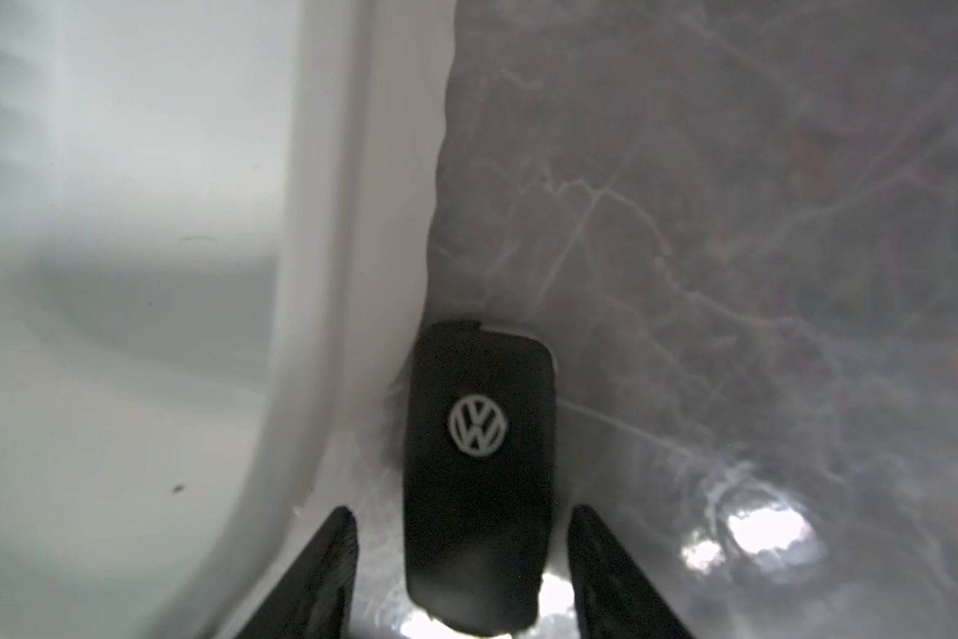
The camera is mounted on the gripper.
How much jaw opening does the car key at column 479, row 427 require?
0.032 meters, roughly.
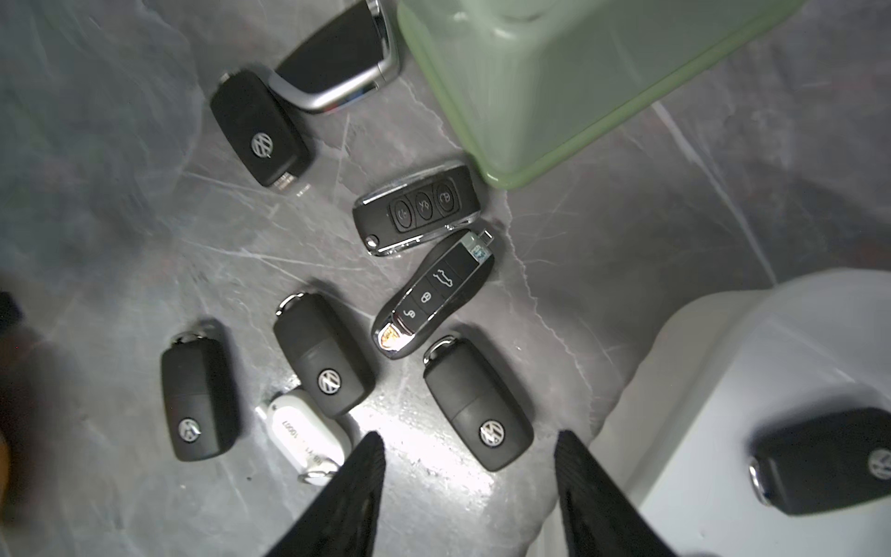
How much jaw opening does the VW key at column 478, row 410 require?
0.035 meters, roughly.
